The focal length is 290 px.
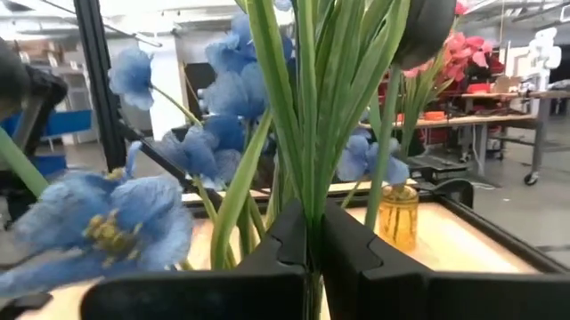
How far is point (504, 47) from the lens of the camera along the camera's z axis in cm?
386.9

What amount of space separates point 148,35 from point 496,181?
4976mm

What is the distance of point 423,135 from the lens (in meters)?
3.644

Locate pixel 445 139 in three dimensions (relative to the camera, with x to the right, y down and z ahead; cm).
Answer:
(205.0, -29.4, 368.9)

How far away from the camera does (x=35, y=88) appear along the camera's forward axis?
27.25 inches

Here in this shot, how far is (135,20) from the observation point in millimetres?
4104

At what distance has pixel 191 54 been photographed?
430.1cm

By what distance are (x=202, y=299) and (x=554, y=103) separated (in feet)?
14.191

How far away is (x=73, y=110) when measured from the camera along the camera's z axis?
3.590 metres

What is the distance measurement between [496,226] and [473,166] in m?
3.559

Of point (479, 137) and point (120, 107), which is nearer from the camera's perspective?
point (120, 107)

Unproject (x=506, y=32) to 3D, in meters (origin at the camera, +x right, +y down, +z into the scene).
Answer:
(2.952, -1.742, 3.830)

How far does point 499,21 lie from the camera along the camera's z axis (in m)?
3.862

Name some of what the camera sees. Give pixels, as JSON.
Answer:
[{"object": "green leaves", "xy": [306, 133]}]

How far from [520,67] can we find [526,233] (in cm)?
216.2

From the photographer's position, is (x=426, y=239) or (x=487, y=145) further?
(x=487, y=145)

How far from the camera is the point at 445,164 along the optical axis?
2.198m

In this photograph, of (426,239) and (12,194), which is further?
(12,194)
